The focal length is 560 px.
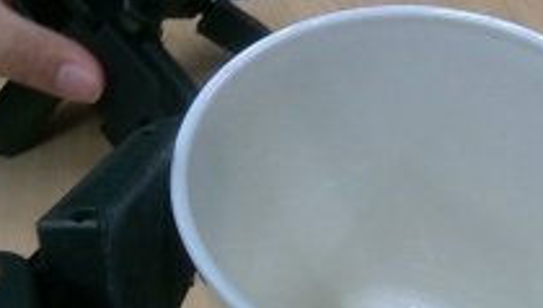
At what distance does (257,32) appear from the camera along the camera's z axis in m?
0.319

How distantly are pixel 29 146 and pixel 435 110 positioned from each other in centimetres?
24.5

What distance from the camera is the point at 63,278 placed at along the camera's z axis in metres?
0.071

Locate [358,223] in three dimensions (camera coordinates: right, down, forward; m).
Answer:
(0.021, 0.017, 0.135)

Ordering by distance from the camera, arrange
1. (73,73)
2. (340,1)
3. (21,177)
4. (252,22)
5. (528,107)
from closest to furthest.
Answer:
(528,107), (73,73), (21,177), (252,22), (340,1)

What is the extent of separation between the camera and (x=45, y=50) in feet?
0.704

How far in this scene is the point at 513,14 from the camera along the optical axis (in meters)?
0.359

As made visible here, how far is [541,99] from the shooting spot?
92 millimetres

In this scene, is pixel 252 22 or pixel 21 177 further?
pixel 252 22

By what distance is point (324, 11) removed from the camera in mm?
379

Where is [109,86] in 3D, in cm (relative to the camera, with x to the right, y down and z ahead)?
(-6.1, -2.6, 22.6)

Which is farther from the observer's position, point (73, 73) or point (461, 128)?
point (73, 73)

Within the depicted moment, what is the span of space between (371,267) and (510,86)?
6.7cm

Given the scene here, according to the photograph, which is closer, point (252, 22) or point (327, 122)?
point (327, 122)

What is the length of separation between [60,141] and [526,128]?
257mm

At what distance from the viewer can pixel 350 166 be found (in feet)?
0.404

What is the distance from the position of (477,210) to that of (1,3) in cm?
19.0

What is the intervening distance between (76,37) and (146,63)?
0.027 meters

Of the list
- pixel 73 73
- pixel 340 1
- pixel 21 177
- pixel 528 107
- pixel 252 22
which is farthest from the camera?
pixel 340 1

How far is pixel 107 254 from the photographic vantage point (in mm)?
69

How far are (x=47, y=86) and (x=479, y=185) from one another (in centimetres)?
16.7

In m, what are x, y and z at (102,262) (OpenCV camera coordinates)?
(-0.019, 0.012, 0.069)

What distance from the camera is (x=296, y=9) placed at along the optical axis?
15.08 inches
